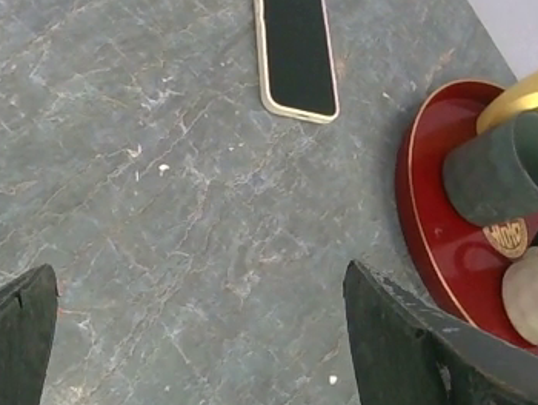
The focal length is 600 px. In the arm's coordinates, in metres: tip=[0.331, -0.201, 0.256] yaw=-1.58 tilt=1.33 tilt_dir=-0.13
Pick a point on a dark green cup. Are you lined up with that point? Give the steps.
Dark green cup: at (514, 167)
Spot straight below the gripper: (23, 386)
Error right in the picture ~ 0.369 m
Error up in the picture ~ 0.189 m
Picture right, in the arm's axes = (cos(yaw), sin(yaw)) = (cos(-1.58), sin(-1.58)) = (-0.009, -1.000)
Picture up, in the arm's axes = (-sin(yaw), cos(yaw)) = (1.000, -0.009)
Move = error right * picture right + error up * picture up = 0.369 * (-0.009, -1.000) + 0.189 * (1.000, -0.009) = (0.186, -0.371) m
Goal = tip + move = (0.331, -0.201) + (0.186, -0.371) = (0.517, -0.572) m
Length of the move = sqrt(0.186**2 + (-0.371)**2) = 0.415 m
Lined up (within 0.02 m)? 0.415 >= 0.02, so no
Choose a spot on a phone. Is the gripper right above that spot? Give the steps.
Phone: at (297, 42)
Spot straight below the gripper: (23, 386)
Error right in the picture ~ 0.201 m
Error up in the picture ~ 0.307 m
Picture right, in the arm's axes = (cos(yaw), sin(yaw)) = (cos(-1.58), sin(-1.58)) = (-0.009, -1.000)
Picture up, in the arm's axes = (-sin(yaw), cos(yaw)) = (1.000, -0.009)
Move = error right * picture right + error up * picture up = 0.201 * (-0.009, -1.000) + 0.307 * (1.000, -0.009) = (0.305, -0.204) m
Goal = tip + move = (0.331, -0.201) + (0.305, -0.204) = (0.636, -0.405) m
Length of the move = sqrt(0.305**2 + (-0.204)**2) = 0.367 m
Lined up (within 0.02 m)? 0.367 >= 0.02, so no
